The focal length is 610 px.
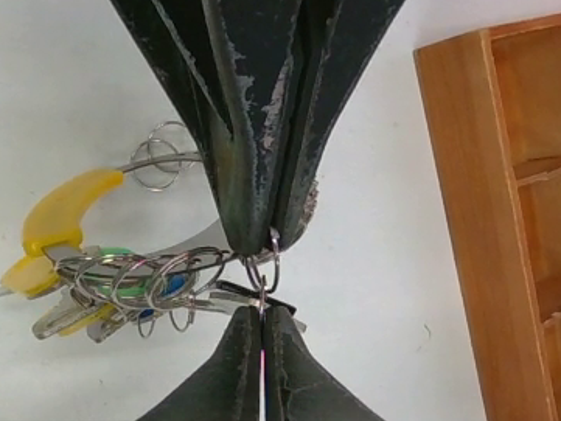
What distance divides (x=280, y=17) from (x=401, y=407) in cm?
30.1

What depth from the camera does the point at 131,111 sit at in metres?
0.262

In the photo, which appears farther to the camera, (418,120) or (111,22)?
(418,120)

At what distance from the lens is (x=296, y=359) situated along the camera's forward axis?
10.5cm

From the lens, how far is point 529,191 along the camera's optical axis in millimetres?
417

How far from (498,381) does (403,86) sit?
192 millimetres

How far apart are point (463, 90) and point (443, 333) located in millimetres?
145

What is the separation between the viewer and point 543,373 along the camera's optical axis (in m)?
0.347

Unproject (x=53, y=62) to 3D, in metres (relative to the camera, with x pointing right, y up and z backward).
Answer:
(-0.091, 0.059, -0.245)

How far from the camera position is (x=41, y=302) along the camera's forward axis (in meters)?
0.238

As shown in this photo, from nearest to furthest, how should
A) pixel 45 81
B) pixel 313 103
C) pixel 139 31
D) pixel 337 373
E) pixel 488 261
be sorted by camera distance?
pixel 313 103 < pixel 139 31 < pixel 45 81 < pixel 337 373 < pixel 488 261

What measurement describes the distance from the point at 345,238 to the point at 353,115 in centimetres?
6.7

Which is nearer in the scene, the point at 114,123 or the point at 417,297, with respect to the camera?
the point at 114,123

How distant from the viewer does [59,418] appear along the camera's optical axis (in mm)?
240

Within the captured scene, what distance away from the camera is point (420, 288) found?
36.0cm

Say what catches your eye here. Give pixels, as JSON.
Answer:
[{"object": "keyring", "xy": [160, 281]}, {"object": "green tag", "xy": [118, 258]}, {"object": "yellow tag", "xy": [72, 207]}]

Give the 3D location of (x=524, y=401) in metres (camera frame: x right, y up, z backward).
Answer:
(0.149, -0.117, -0.364)

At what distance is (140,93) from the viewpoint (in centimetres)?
26.5
